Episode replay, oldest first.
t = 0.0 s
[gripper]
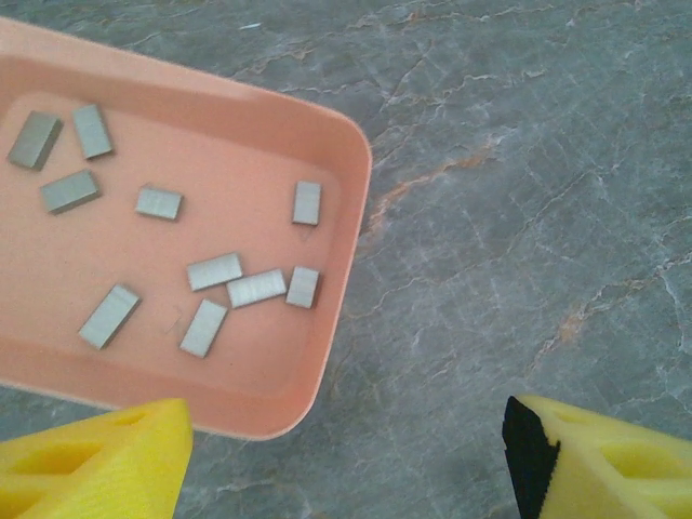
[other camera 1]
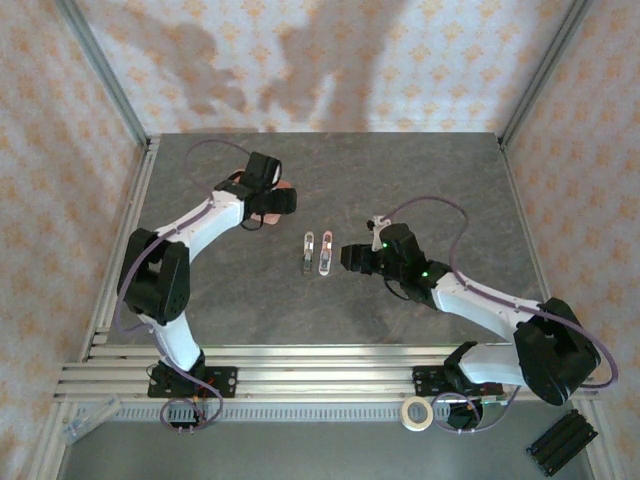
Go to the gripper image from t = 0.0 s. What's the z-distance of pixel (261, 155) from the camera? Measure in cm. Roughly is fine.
21
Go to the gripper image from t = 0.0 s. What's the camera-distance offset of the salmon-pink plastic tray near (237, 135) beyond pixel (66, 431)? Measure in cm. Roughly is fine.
13
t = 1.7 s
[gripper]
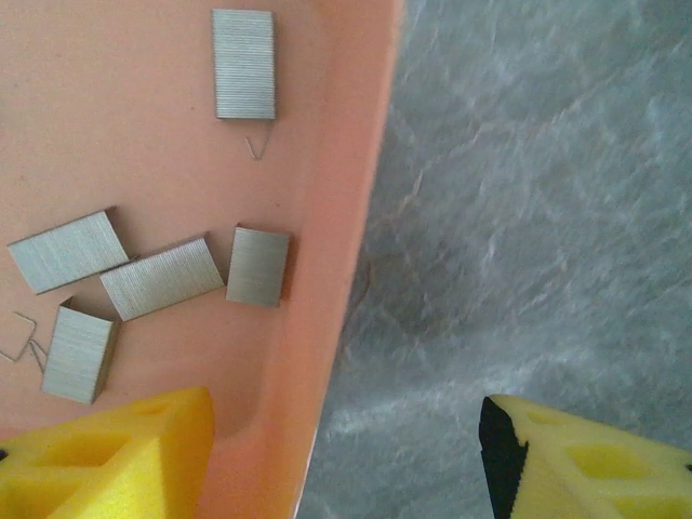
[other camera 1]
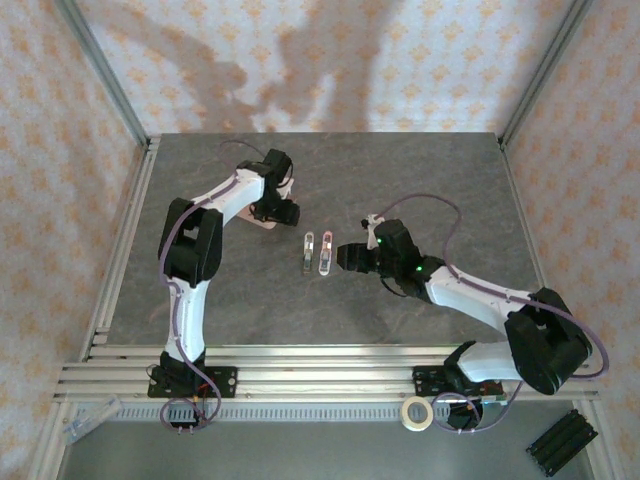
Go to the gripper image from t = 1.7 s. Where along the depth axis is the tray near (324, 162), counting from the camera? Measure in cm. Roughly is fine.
10
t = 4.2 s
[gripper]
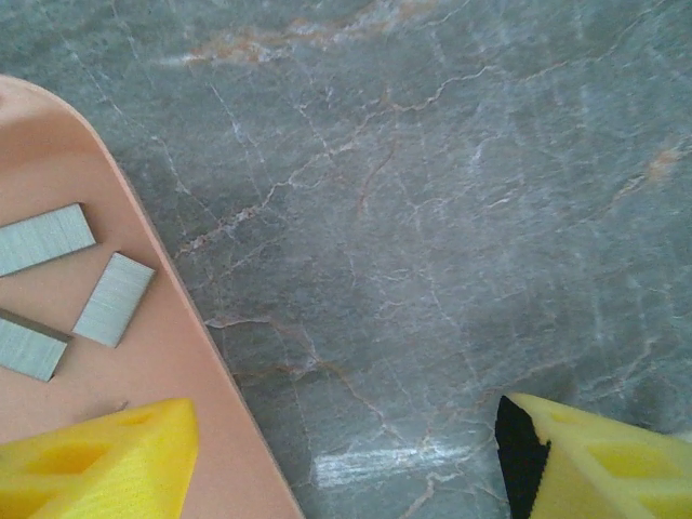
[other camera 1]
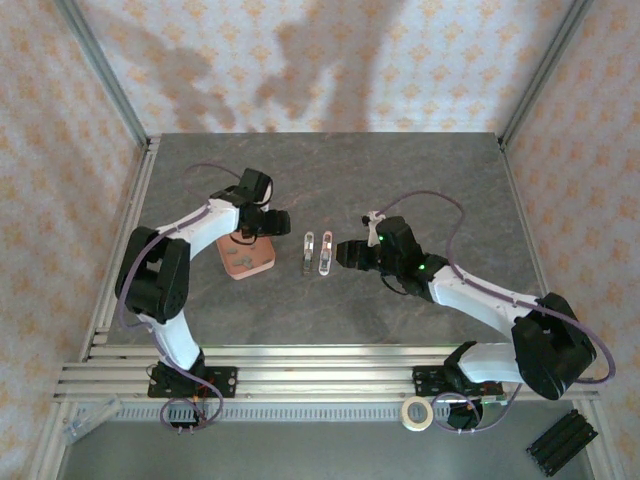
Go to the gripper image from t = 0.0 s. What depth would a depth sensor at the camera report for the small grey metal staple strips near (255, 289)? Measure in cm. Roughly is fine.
20
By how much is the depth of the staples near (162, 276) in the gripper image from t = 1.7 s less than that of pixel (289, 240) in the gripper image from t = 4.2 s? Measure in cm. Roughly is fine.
4
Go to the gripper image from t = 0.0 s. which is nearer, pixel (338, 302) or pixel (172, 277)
pixel (338, 302)
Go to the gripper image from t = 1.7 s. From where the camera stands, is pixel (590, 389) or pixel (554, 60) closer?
pixel (554, 60)
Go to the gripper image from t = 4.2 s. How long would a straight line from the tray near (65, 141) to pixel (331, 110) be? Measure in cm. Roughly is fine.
8
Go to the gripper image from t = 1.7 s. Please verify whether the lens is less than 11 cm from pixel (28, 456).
Yes
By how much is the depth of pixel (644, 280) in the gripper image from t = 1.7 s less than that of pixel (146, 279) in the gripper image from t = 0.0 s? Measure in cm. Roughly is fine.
8
